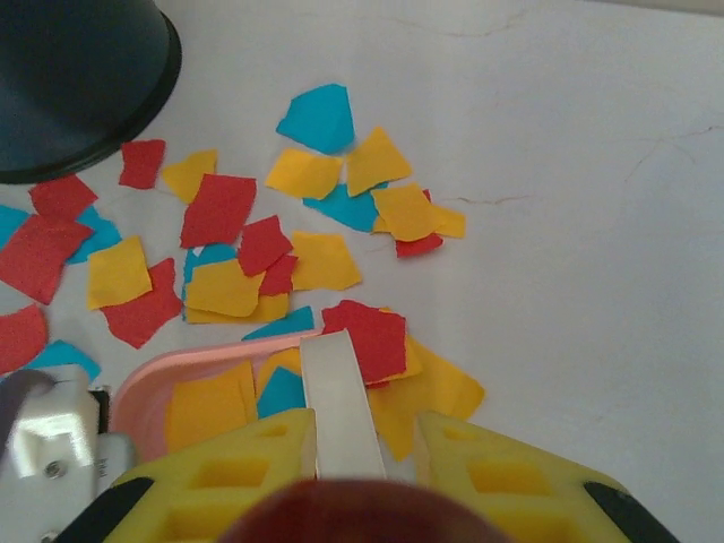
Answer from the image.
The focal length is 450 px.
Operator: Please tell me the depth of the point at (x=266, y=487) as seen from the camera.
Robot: 6.2cm
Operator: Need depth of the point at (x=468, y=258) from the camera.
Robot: 30.3cm
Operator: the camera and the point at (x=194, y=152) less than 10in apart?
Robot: No
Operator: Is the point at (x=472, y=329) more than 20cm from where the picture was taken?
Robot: Yes
